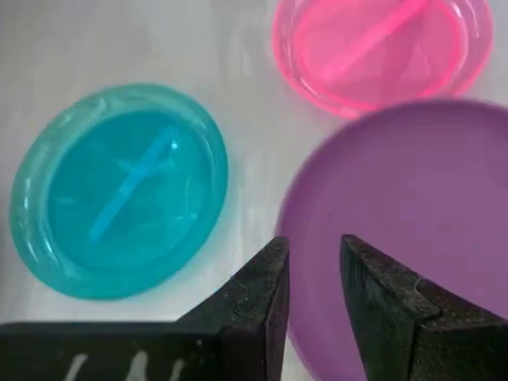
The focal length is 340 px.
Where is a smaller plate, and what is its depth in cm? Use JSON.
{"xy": [120, 183], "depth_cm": 24.8}
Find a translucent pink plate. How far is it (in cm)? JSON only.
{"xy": [372, 53], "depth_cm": 26.1}
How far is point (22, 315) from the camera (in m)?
0.225
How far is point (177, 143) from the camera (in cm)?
25.4
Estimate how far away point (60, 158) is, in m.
0.257
